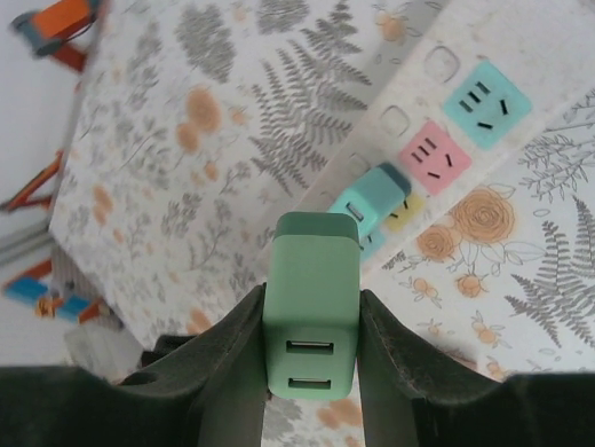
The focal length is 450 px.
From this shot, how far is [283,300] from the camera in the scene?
123 millimetres

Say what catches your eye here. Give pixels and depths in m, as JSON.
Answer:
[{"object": "green plug", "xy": [314, 268], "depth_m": 0.128}, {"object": "power strip", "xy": [522, 37], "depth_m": 0.204}]

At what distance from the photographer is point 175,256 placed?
550 millimetres

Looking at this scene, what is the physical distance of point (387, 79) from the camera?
28.6cm

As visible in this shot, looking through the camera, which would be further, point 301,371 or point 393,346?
point 301,371

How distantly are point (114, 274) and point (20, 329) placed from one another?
0.212m

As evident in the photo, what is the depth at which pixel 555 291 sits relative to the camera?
27.9cm

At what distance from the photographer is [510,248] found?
285 mm

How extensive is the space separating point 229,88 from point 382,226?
0.569 feet

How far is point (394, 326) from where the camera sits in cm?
10.6

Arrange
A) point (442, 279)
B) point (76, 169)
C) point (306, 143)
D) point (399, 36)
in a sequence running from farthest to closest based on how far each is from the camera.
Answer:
point (76, 169)
point (306, 143)
point (442, 279)
point (399, 36)

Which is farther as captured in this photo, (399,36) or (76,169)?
(76,169)

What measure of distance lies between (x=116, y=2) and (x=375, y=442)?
43.1cm

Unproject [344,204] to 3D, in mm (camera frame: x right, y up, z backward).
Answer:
(27, 10, -254)

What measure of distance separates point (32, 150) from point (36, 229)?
25.1 cm

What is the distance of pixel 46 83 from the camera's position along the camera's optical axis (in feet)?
1.675

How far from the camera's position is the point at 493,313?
1.031 feet

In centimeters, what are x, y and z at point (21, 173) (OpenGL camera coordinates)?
(-37.9, 6.8, -63.5)
